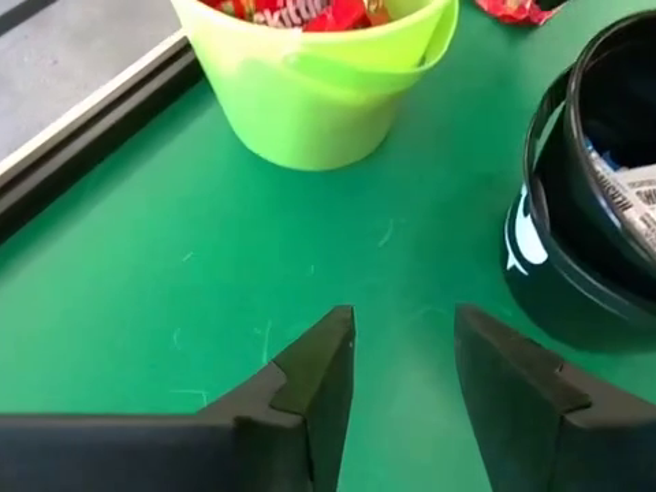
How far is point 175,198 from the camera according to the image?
0.269 metres

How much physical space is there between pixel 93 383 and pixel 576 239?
23.3cm

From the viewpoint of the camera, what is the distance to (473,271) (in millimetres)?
252

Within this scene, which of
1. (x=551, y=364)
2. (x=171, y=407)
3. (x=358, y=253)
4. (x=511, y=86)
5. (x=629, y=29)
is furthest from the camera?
(x=511, y=86)

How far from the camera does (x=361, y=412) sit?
222mm

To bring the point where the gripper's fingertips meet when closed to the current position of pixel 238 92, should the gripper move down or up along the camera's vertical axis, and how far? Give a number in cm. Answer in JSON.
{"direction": "up", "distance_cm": 9.5}

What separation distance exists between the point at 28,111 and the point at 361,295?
147.2cm

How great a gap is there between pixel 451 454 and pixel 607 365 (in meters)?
0.102

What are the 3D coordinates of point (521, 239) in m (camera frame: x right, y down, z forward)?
(0.097, -0.003, 0.214)

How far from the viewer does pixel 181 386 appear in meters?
0.228

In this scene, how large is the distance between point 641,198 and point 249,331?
215mm

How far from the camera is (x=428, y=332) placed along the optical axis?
9.37 inches

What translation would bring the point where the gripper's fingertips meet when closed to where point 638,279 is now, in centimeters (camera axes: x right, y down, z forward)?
(8.8, -0.8, 3.6)

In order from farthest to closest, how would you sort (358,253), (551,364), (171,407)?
1. (358,253)
2. (171,407)
3. (551,364)

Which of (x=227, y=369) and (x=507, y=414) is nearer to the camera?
(x=507, y=414)

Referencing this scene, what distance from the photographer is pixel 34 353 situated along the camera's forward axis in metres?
0.234

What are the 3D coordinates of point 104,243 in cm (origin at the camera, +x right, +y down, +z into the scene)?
(-12.3, -0.1, 25.8)

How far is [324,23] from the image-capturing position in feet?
0.673

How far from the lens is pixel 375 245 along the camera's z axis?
0.258 meters

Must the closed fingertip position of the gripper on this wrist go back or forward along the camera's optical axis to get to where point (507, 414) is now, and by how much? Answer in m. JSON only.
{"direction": "back", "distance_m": 0.034}

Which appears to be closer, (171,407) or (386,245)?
(171,407)

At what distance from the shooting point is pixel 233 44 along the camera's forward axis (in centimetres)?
17.9

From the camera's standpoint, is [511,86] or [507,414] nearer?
[507,414]

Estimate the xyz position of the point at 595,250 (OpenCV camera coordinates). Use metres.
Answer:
(0.101, 0.002, 0.157)

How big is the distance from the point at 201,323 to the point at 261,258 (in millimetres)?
47

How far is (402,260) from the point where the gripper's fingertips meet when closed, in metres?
0.149

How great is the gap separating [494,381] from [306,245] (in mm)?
185
